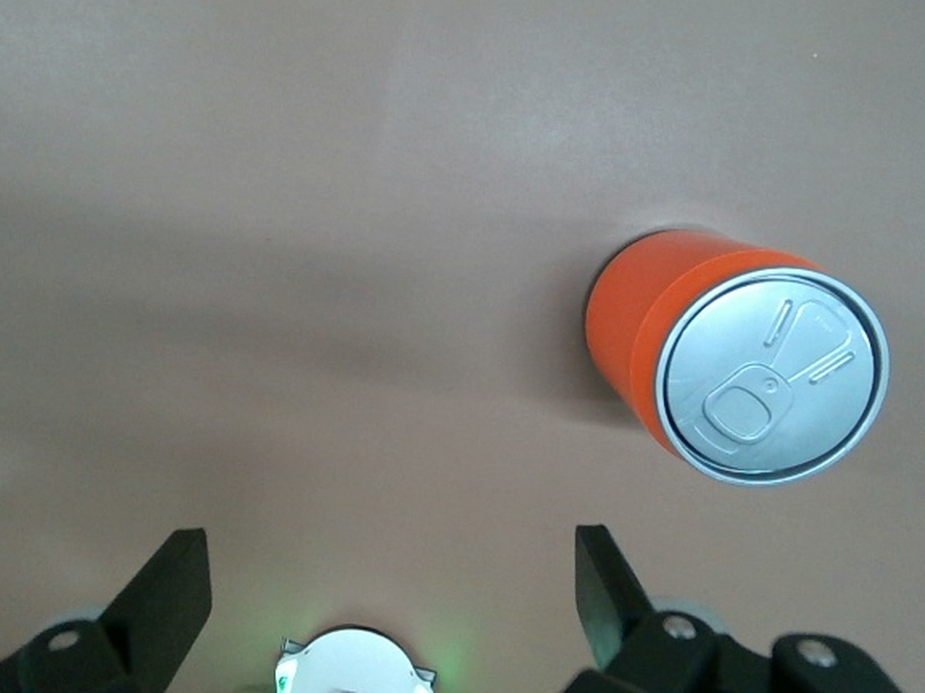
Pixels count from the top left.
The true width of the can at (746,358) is 167 mm.
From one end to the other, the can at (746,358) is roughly 254 mm.
